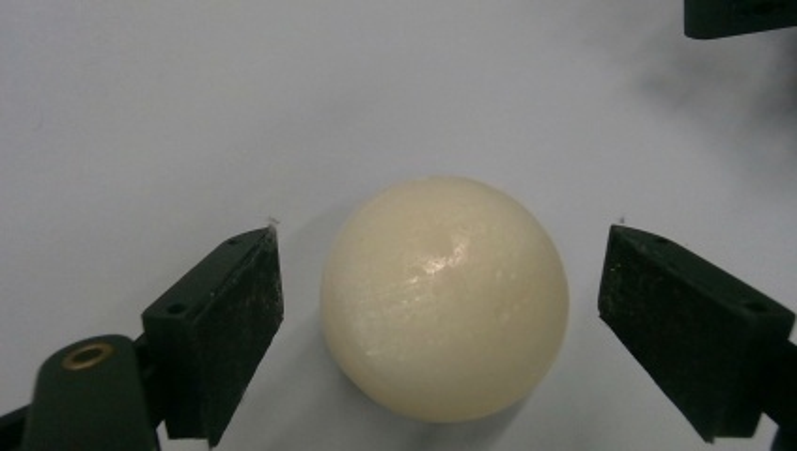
The cream egg-shaped ball is approximately 6.3 centimeters in width.
From the lens, the cream egg-shaped ball is about 10.1 centimeters away.
